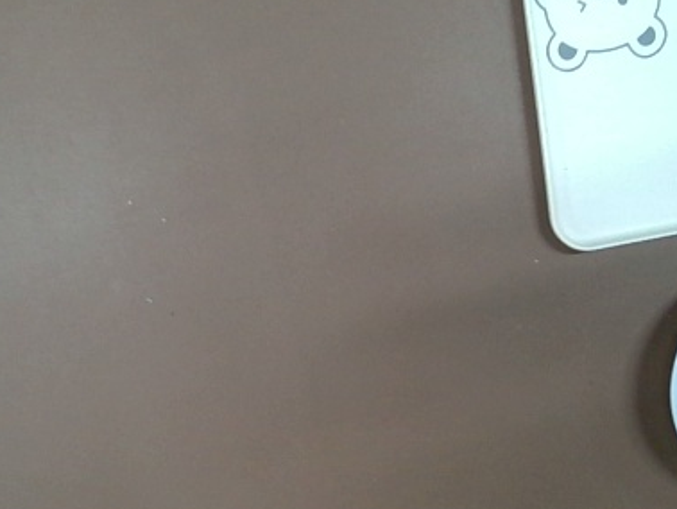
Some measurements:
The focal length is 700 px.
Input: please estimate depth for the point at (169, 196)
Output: 0.592 meters, roughly.
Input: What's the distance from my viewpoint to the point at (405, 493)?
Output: Roughly 0.635 meters.
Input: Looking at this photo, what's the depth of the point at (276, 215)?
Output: 0.604 meters or so.
